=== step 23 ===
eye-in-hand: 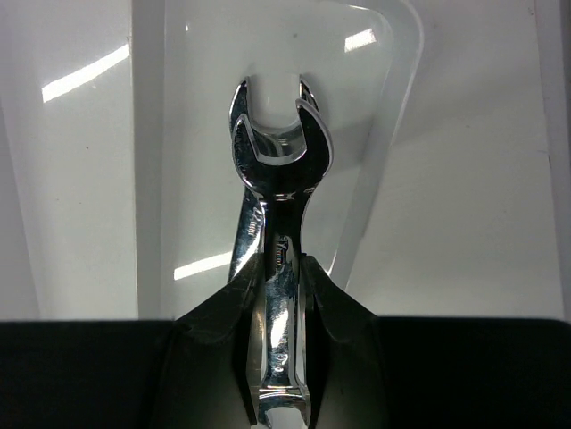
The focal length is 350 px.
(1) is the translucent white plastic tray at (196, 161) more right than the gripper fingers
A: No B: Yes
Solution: A: No
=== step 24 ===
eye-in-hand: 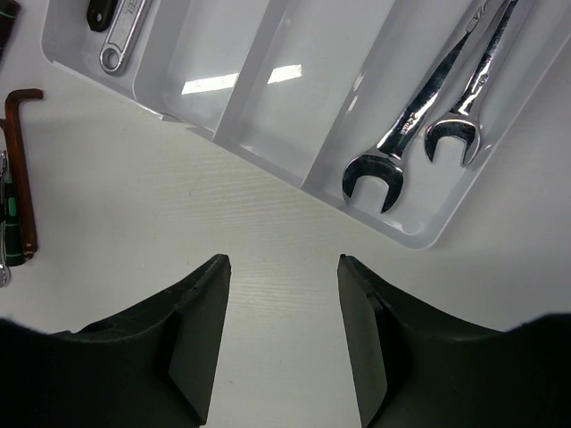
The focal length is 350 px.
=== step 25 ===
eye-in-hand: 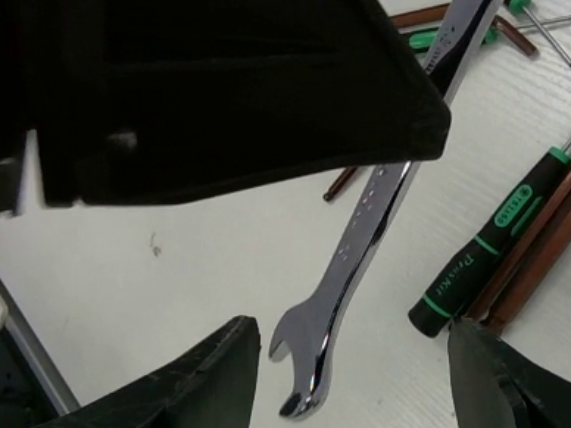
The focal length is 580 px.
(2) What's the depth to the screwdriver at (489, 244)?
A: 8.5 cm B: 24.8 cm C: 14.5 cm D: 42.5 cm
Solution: B: 24.8 cm
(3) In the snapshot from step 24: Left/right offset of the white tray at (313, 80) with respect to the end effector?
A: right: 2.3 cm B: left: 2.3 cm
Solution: A: right: 2.3 cm
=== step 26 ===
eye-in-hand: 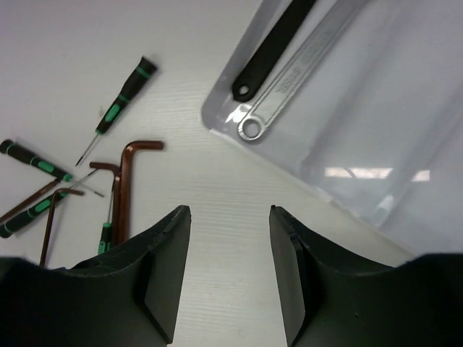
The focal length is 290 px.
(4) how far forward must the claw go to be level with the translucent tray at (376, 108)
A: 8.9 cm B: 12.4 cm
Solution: B: 12.4 cm
